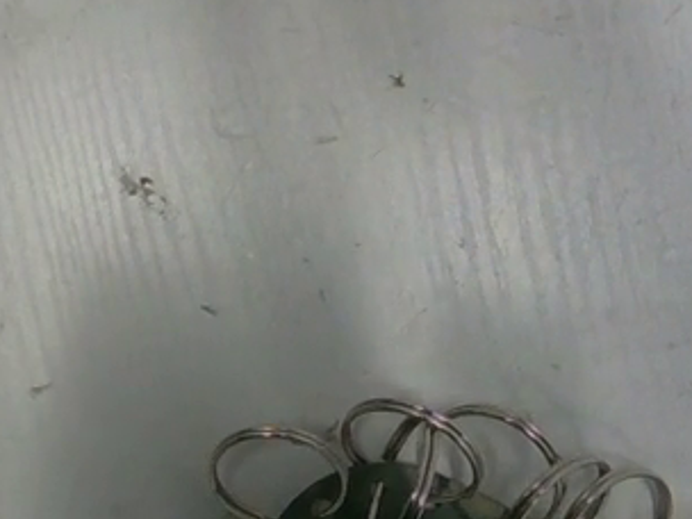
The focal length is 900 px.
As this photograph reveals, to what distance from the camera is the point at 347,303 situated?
0.15 metres

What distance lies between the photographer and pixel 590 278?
153mm

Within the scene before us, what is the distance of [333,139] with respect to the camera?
0.15 metres

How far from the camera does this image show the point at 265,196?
5.93 inches

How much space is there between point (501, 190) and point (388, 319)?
28 mm

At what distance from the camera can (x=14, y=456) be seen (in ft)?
0.50

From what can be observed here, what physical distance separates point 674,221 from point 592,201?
13 millimetres

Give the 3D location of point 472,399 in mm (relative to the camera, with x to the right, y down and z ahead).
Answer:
(20, 23, 154)

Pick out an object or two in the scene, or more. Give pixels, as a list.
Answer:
- rings (408, 476)

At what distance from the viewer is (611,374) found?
154mm

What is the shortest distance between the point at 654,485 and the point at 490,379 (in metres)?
0.03

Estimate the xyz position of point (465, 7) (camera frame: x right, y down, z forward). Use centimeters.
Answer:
(2.0, -4.2, 14.9)

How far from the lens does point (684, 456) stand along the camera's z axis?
15.6 centimetres

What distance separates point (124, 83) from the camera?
148 millimetres
